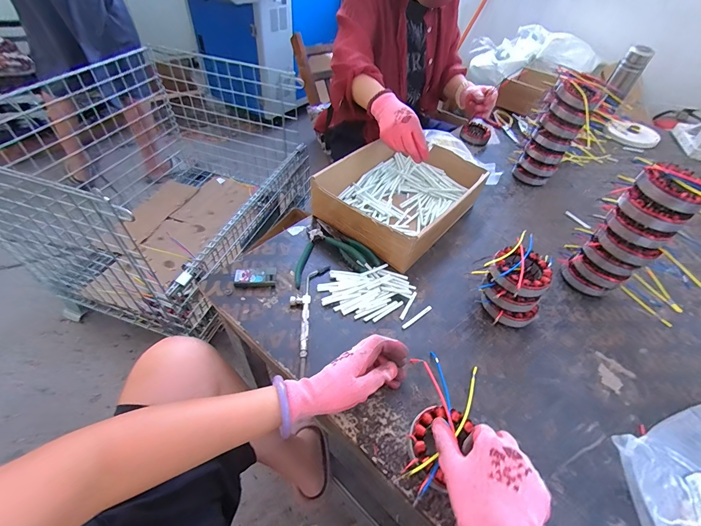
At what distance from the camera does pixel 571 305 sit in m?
0.570

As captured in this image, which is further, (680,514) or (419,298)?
(419,298)

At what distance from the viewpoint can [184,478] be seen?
1.265ft

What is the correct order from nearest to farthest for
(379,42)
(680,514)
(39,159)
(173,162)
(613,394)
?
(680,514), (613,394), (379,42), (39,159), (173,162)

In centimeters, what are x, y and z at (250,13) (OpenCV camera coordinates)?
(-46.2, -114.9, 147.6)

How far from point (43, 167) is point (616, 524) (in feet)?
5.208

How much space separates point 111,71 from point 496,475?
4.698 ft

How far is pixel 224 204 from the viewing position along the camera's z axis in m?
1.320

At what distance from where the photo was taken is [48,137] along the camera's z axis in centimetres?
99.9

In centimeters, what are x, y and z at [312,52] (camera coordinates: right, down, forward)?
(-13.7, -76.7, 116.6)

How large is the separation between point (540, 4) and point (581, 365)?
1730 mm

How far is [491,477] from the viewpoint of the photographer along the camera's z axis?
0.920 feet

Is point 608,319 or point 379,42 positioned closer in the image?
point 608,319

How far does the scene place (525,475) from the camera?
0.287 metres

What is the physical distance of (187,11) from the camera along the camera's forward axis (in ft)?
4.861

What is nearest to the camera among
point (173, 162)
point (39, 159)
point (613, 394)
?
point (613, 394)

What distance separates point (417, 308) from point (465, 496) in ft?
0.934

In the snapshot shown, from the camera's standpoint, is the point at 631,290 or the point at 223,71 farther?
the point at 223,71

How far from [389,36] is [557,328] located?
0.817 m

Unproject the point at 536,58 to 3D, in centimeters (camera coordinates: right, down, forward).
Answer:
(69.6, -76.5, 119.5)

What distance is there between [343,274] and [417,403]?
234 millimetres

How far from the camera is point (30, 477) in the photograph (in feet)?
0.807

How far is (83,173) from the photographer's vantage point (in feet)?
3.669
